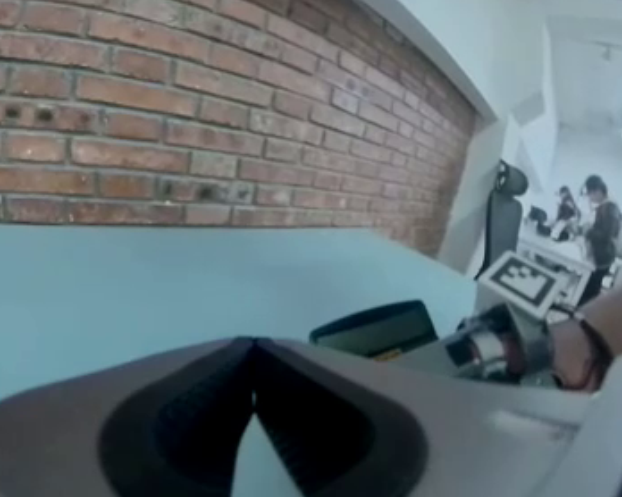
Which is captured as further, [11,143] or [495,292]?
[11,143]

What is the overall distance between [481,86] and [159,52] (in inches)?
49.78

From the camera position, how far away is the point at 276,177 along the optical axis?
2.179 feet

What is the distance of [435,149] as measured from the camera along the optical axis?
1.18m

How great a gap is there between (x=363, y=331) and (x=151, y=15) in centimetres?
59.4

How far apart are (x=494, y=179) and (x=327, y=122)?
1.21 meters

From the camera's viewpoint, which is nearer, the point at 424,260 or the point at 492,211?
the point at 424,260

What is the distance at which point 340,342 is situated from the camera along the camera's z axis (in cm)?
23.5

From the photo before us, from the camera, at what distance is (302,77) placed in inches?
23.41

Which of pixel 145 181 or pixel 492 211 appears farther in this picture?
pixel 492 211

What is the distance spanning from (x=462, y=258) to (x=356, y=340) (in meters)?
1.61

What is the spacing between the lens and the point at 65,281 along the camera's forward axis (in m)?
0.28

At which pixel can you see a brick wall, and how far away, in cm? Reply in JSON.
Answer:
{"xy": [120, 101], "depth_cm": 36.1}

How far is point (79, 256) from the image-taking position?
1.088 ft

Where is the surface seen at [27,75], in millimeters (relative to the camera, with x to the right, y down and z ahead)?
(-451, -276, 234)

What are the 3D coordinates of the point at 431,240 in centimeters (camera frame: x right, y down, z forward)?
(68.1, -3.5, 153.1)

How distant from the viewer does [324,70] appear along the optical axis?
62.7cm

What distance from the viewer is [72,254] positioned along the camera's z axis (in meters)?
0.33
